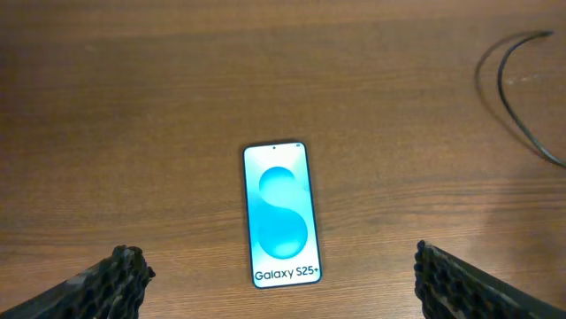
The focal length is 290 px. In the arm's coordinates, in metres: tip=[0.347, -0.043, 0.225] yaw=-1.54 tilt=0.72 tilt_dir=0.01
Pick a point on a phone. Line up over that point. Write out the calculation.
Phone: pixel (281, 222)
Going straight down, the gripper lands at: (278, 245)
Offset right in the picture ~ 0.004 m
Offset up in the picture ~ 0.025 m
Picture right, in the arm's axes = (cos(yaw), sin(yaw)) = (cos(-1.54), sin(-1.54)) = (0.031, -1.000)
Picture up, in the arm's axes = (-sin(yaw), cos(yaw)) = (1.000, 0.031)
Move = offset right * picture right + offset up * picture up = 0.004 * (0.031, -1.000) + 0.025 * (1.000, 0.031) = (0.025, -0.003) m
Goal = tip + move = (0.347, -0.043) + (0.025, -0.003) = (0.372, -0.046) m
Distance to move = sqrt(0.025**2 + (-0.003)**2) = 0.025 m
Lined up before moving (within 0.02 m)? 0.025 >= 0.02, so no
